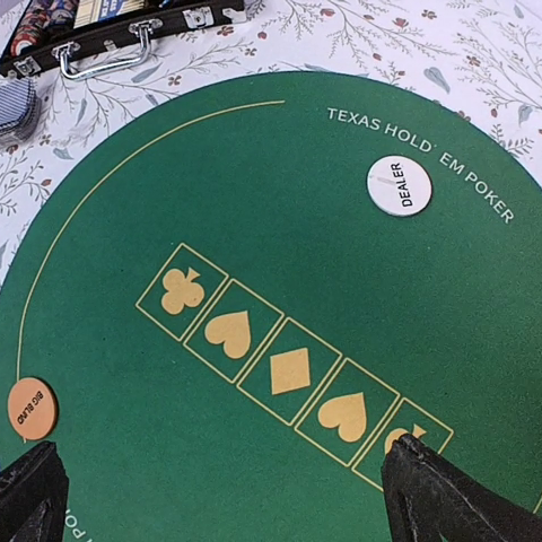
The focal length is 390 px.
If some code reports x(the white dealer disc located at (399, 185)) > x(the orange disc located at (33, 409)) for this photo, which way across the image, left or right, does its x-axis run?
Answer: right
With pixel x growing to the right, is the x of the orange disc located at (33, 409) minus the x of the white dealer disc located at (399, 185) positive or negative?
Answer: negative
